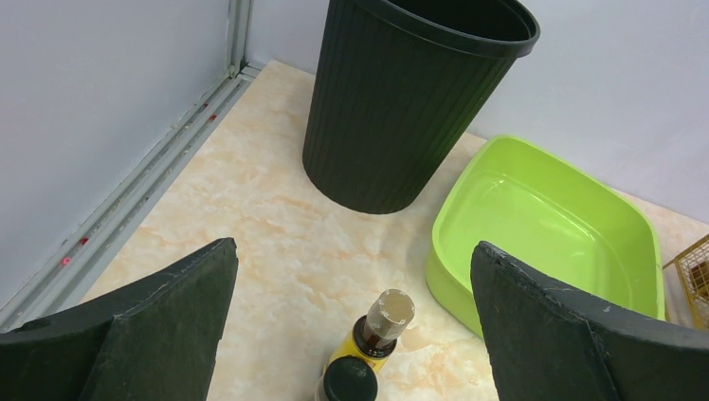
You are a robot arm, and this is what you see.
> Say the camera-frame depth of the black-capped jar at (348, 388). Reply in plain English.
289 millimeters, roughly.
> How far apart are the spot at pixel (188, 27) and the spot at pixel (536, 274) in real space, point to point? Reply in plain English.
It comes to 603 millimeters.
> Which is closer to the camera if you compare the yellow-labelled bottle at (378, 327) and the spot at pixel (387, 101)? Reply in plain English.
The yellow-labelled bottle at (378, 327) is the nearer one.
